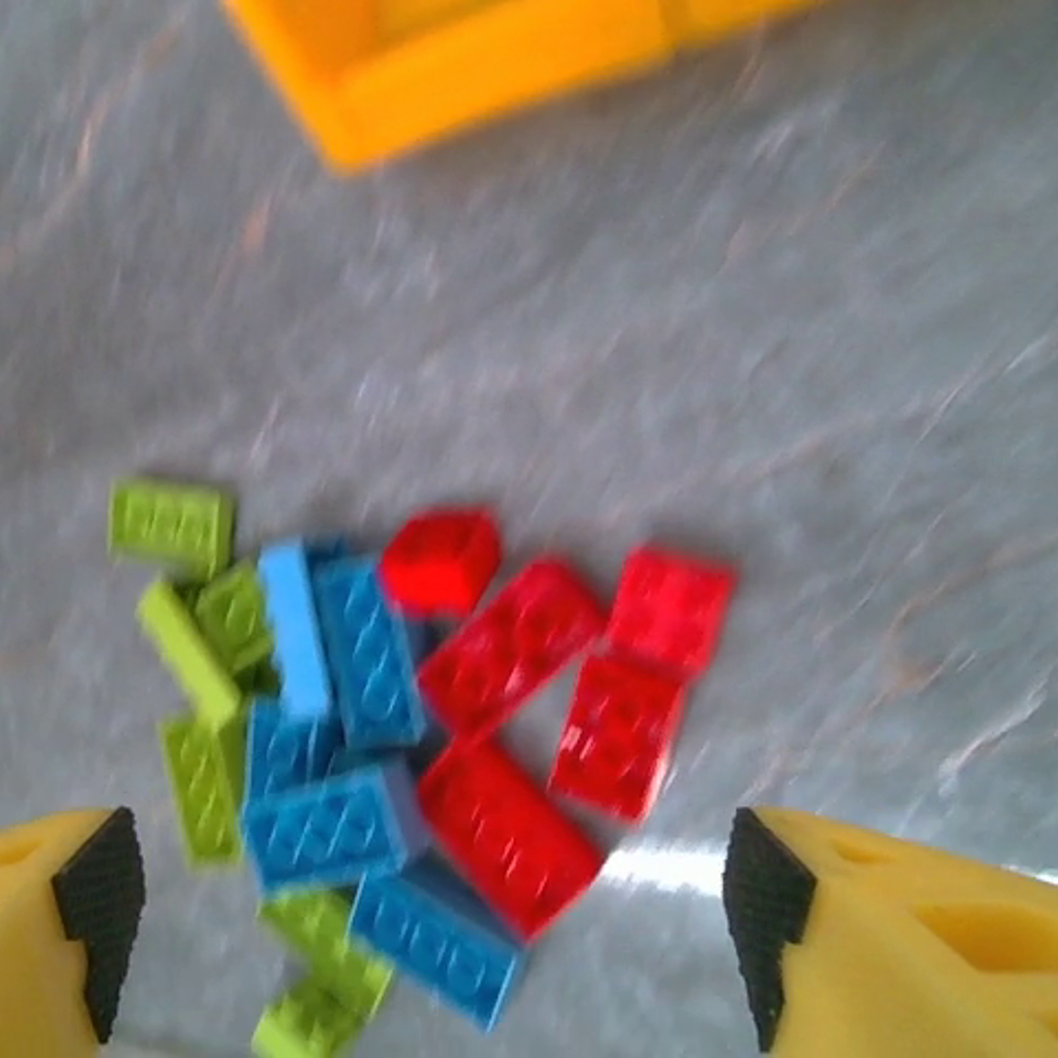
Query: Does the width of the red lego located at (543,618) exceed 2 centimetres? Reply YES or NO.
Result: YES
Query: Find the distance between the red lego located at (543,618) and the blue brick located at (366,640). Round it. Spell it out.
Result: seven centimetres
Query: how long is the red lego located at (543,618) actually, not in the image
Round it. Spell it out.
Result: seven centimetres
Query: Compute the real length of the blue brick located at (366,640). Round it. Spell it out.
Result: seven centimetres
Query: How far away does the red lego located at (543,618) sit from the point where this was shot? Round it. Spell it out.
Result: twenty-eight centimetres
